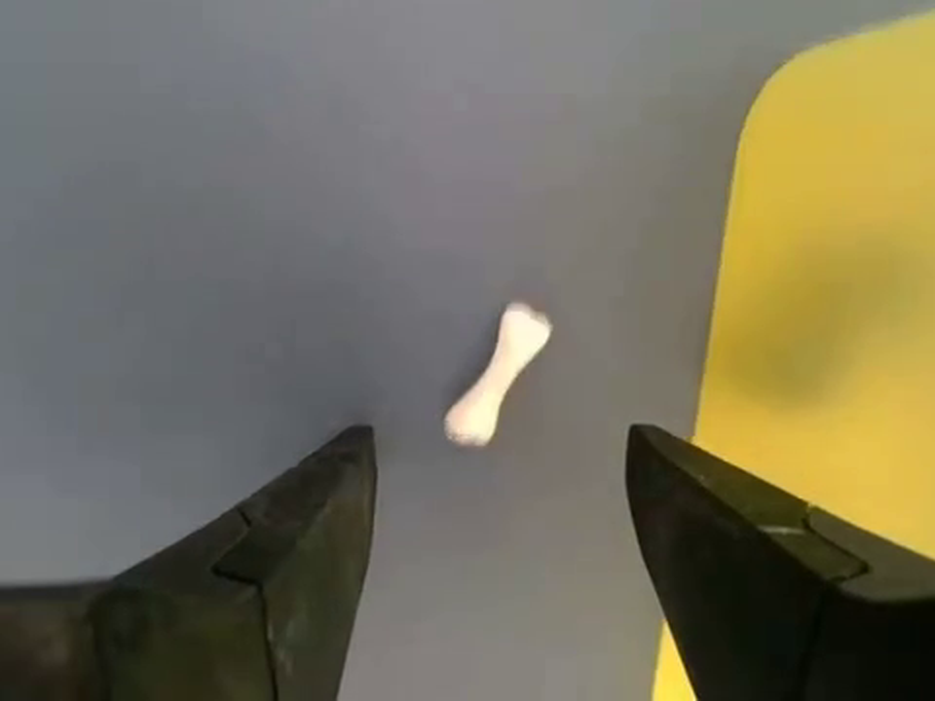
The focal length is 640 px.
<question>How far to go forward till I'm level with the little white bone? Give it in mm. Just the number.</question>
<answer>6</answer>
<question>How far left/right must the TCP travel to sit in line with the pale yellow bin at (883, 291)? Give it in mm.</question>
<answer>51 to the right</answer>
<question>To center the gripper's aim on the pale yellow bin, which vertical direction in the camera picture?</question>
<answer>up</answer>
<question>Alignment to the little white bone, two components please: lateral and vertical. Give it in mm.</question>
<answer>3 to the left / 13 up</answer>
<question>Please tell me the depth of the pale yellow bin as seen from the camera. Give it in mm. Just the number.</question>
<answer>90</answer>
